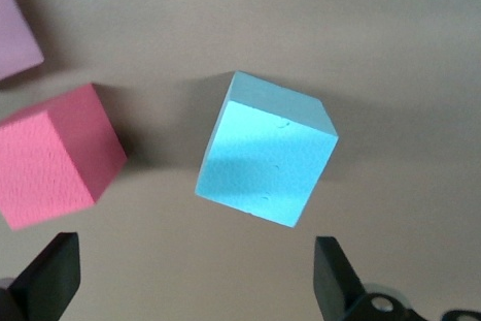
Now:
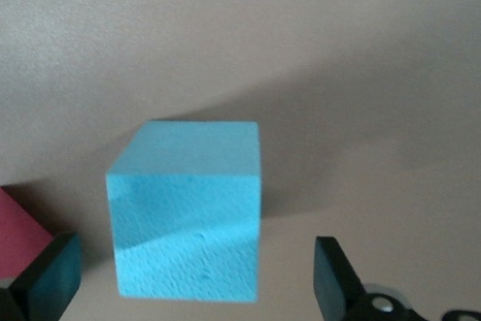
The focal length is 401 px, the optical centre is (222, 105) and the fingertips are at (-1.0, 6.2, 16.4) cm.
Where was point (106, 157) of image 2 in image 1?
[190, 88]
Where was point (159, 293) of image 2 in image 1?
[225, 200]
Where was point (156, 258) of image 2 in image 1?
[236, 174]
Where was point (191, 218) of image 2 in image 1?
[276, 151]
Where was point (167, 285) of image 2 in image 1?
[234, 196]
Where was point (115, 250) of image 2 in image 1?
[207, 158]
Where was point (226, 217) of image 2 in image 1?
[302, 158]
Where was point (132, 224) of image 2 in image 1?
[231, 142]
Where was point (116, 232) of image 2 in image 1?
[216, 145]
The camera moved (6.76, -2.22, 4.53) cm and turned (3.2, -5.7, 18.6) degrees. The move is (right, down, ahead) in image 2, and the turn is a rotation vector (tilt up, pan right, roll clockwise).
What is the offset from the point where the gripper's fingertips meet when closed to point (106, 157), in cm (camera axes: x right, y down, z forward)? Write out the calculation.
Same point in image 1: (190, 88)
Lens distortion: small
With the camera's turn undone = (190, 88) rotated by (-3.2, 5.7, -18.6) degrees = (229, 115)
Disparity in x = 229 - 106 = 123 px
Pixels from centre = 229 - 222 = 7 px
Depth = (focal length · move right - pixels from centre · move ahead) / disparity = (401 · 6.76 - 7 · 4.53) / 123 = (2710.76 - 31.71) / 123 = 2679.05 / 123 = 21.8 cm
Right of the camera = (x - centre x) · depth / focal length = (106 - 222) · 21.8 / 401 = -6.3 cm
Down from the camera = (y - centre y) · depth / focal length = (157 - 105) · 21.8 / 401 = 2.8 cm
From the fingertips = (right, down, depth) - fingertips = (-6.3, 2.8, 21.8) - (-1.0, 6.2, 16.4) = (-5.3, -3.4, 5.4) cm
If I closed now, would that point be between the fingertips? no
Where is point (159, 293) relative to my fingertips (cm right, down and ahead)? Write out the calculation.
Same point in image 1: (225, 200)
Lens distortion: small
With the camera's turn undone = (225, 200) rotated by (-3.2, 5.7, -18.6) degrees = (299, 212)
Disparity in x = 299 - 159 = 140 px
Pixels from centre = 299 - 222 = 77 px
Depth = (focal length · move right - pixels from centre · move ahead) / disparity = (401 · 6.76 - 77 · 4.53) / 140 = (2710.76 - 348.81) / 140 = 2361.95 / 140 = 16.9 cm
Right of the camera = (x - centre x) · depth / focal length = (159 - 222) · 16.9 / 401 = -2.7 cm
Down from the camera = (y - centre y) · depth / focal length = (293 - 105) · 16.9 / 401 = 7.9 cm
From the fingertips = (right, down, depth) - fingertips = (-2.7, 7.9, 16.9) - (-1.0, 6.2, 16.4) = (-1.7, 1.7, 0.5) cm
If I closed now, would that point be between the fingertips? maybe
